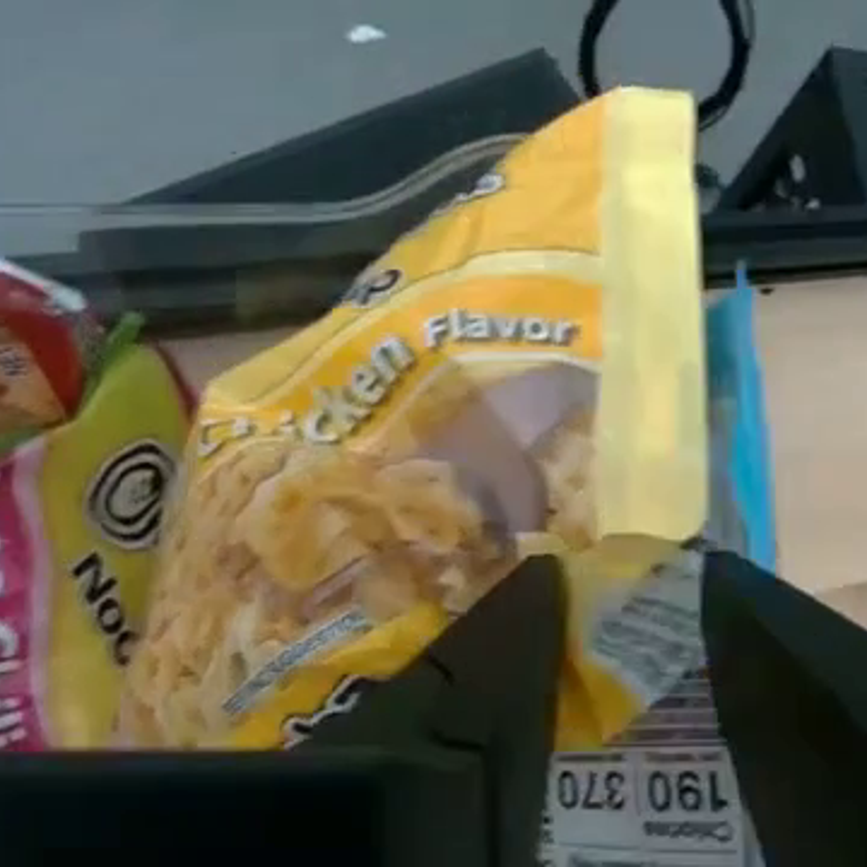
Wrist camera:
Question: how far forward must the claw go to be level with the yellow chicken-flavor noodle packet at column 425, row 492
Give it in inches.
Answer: Around 0.3in to go.

